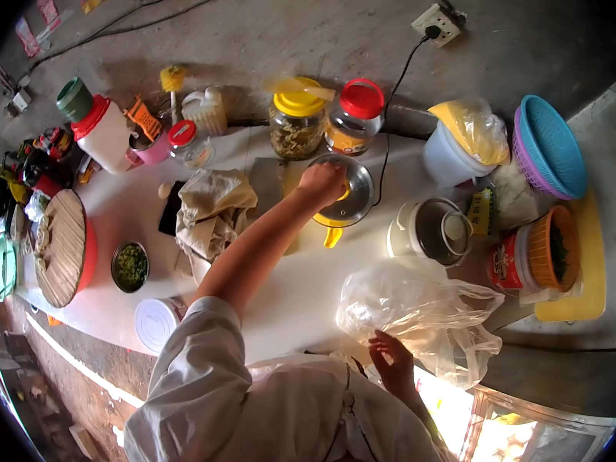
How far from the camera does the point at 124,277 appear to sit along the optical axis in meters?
0.521

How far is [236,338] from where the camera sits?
0.787 ft

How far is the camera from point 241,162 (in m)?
0.676

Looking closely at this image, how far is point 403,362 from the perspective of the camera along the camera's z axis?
0.330 m

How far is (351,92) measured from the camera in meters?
0.500

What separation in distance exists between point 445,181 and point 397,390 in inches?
24.57

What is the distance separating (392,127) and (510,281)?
0.646 metres

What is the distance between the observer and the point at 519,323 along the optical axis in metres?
0.660

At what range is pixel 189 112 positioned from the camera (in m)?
0.554

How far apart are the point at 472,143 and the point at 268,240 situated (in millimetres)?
564

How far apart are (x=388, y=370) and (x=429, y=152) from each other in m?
0.643

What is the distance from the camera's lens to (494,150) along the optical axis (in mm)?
483

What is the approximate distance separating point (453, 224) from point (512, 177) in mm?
349

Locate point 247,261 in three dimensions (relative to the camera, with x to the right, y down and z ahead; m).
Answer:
(-0.081, 0.040, 0.307)

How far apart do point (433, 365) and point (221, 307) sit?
0.476 metres

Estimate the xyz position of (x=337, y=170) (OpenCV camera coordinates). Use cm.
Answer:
(5.1, -10.5, 39.5)

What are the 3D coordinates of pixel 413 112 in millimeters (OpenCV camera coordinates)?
(345, -391, 653)

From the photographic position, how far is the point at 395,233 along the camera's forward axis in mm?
571
